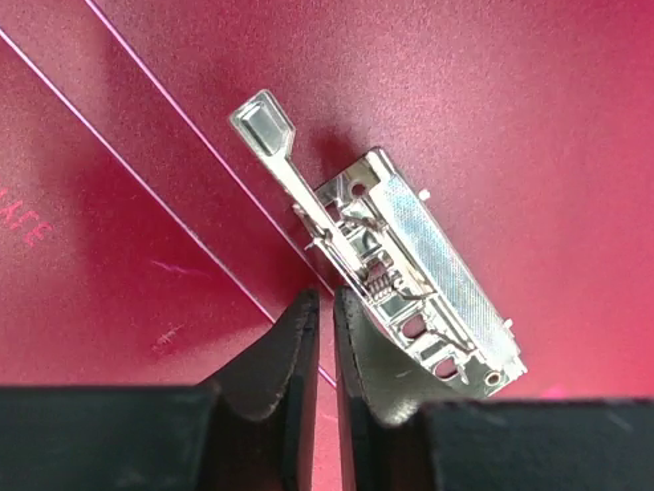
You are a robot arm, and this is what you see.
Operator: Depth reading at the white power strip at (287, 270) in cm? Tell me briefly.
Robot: I can't find the white power strip in this picture.
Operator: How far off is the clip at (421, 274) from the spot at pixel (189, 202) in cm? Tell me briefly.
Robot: It comes to 6.7 centimetres.
